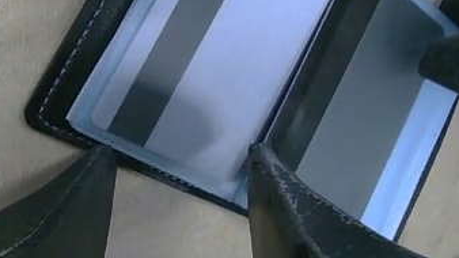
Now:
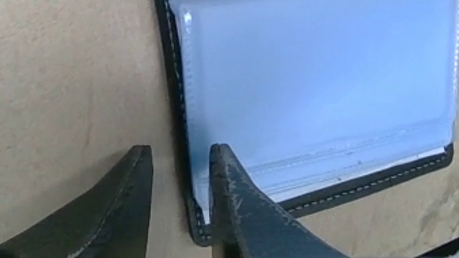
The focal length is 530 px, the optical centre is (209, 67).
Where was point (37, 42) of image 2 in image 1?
out of view
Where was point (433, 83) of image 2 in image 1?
hidden
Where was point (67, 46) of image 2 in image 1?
out of view
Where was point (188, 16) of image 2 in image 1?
hidden
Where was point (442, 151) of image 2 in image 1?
out of view
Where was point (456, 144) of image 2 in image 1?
out of view
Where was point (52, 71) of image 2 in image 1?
out of view
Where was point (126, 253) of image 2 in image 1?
on the gripper
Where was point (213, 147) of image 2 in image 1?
on the gripper
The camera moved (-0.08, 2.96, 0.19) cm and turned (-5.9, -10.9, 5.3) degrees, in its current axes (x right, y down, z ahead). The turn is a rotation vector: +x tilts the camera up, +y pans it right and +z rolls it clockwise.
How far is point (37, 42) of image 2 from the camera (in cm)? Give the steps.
In image 1: out of view, so can't triangulate
Depth by eye ≈ 14.1 cm
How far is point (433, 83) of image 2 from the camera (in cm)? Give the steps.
In image 1: hidden, so can't triangulate
Depth by eye ≈ 17.9 cm
